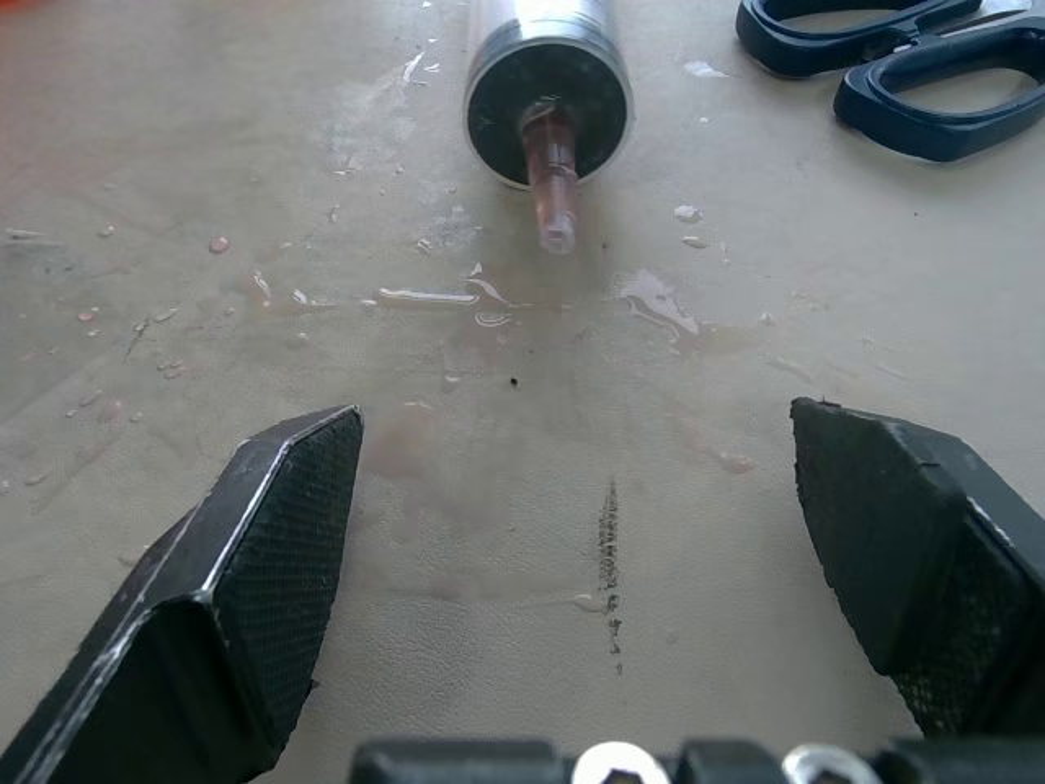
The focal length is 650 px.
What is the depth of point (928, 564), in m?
0.067
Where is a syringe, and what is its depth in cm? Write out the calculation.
Position in the image: (549, 89)
Opposite edges: (466, 126), (627, 126)
Span in pixels = 627 - 466 = 161 px
True span ≈ 3.3 cm
Distance = focal length × true span / span in pixels = 650 × 3.3 / 161 = 13.3 cm
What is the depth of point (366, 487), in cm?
10.9
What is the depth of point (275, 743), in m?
0.068
